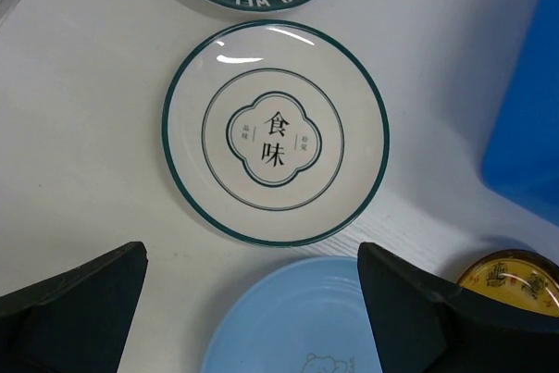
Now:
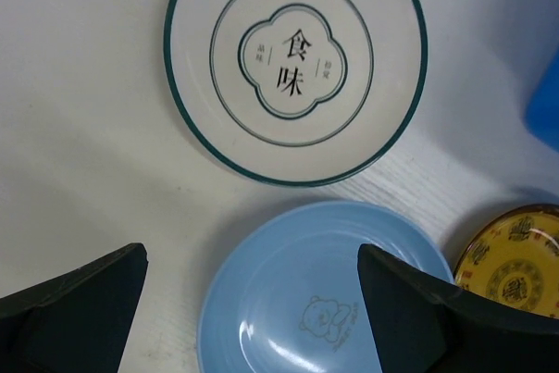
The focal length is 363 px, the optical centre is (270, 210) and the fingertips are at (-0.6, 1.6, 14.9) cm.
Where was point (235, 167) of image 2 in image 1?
[227, 231]
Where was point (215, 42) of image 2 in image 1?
[206, 124]
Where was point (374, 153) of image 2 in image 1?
[353, 212]
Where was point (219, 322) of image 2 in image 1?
out of view
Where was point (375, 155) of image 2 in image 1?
[354, 214]
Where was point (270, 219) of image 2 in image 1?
[264, 277]
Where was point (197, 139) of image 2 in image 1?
[192, 207]
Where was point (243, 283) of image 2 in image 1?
[240, 344]
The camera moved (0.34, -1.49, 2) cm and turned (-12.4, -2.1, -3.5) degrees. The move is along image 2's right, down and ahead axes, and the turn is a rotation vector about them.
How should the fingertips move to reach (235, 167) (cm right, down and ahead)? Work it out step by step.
Match in image 1: (227, 231)
Lens distortion: small
Without the rotation = (227, 231) rotated by (12.4, 2.1, 3.5) degrees = (241, 150)
Shift in y = 150 - 167 = -17 px
Pixels from centre = 150 - 210 = -60 px
Depth = (focal length · move down - pixels from centre · move ahead) / shift = (363 · (-1.49) - (-60) · 2) / (-17) = (-540.87 - (-120)) / (-17) = -420.87 / (-17) = 24.8 cm
Right of the camera = (x - centre x) · depth / focal length = (235 - 270) · 24.8 / 363 = -2.4 cm
Down from the camera = (y - centre y) · depth / focal length = (167 - 210) · 24.8 / 363 = -2.9 cm
Offset = (right, down, depth) - fingertips = (-2.4, -2.9, 24.8) - (-0.6, 1.6, 14.9) = (-1.8, -4.5, 9.9) cm
Between the fingers? no
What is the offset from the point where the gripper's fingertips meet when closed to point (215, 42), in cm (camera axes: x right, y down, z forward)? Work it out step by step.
Match in image 1: (206, 124)
Lens distortion: small, but the parallax is too slight for a reliable depth
Depth by eye ≈ 24.7 cm
Right of the camera ≈ -3.8 cm
Down from the camera ≈ -11.6 cm
Offset = (right, down, depth) - fingertips = (-3.8, -11.6, 24.7) - (-0.6, 1.6, 14.9) = (-3.2, -13.2, 9.8) cm
Between the fingers? no
